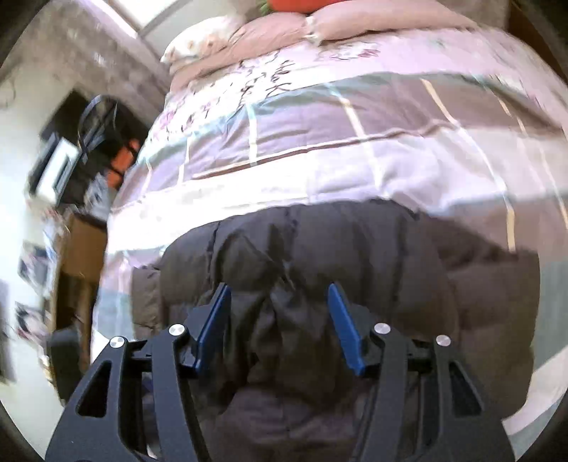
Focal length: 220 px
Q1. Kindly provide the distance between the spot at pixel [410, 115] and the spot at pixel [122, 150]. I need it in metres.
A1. 1.511m

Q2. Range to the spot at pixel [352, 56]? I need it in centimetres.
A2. 43.9cm

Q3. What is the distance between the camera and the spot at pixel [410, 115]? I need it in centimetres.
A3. 31.4cm

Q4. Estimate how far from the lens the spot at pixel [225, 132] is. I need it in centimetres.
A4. 49.5cm

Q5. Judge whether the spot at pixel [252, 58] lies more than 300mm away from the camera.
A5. yes

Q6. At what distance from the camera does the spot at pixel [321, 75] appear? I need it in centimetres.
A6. 44.7cm

